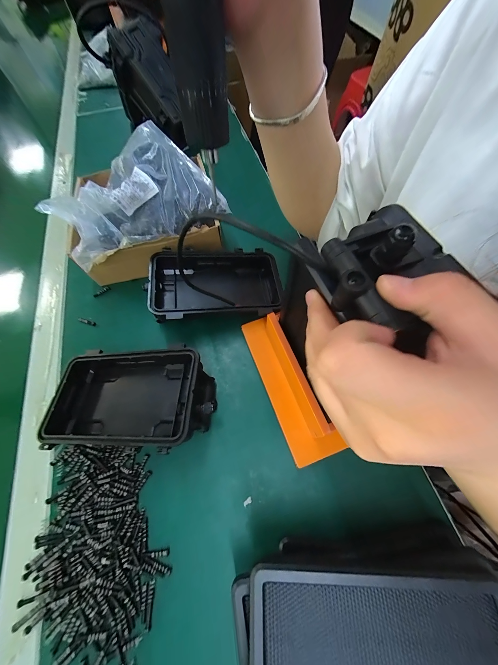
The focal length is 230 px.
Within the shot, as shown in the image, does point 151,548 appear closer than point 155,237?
Yes

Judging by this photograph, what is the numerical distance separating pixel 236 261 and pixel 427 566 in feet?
1.140

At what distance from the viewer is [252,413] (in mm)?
279

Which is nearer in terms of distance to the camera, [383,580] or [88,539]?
[383,580]

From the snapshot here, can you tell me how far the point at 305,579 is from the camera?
15.2 cm

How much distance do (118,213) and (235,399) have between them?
0.287 m

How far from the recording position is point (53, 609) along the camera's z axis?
0.672 feet

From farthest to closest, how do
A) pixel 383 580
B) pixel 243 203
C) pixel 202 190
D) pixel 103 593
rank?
pixel 243 203 → pixel 202 190 → pixel 103 593 → pixel 383 580

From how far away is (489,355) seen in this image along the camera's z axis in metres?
0.086

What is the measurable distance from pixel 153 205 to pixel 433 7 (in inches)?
36.73

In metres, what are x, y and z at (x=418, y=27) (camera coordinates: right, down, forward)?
(0.462, -0.833, 0.627)

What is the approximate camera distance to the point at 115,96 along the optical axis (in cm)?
66.6

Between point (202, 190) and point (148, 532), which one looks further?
point (202, 190)

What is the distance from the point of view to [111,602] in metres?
0.204

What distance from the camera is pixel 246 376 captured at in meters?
0.295

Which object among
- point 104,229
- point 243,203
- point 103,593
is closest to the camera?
point 103,593

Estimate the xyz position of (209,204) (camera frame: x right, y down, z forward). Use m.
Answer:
(-0.055, -0.179, 0.323)

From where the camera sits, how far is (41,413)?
0.282 meters

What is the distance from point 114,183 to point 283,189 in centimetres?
26.2

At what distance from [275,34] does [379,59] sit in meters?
1.085

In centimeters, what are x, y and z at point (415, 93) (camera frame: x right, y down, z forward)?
(13.1, -18.8, 18.1)

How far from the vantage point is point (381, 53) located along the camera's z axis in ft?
2.531

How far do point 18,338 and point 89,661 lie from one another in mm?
1278
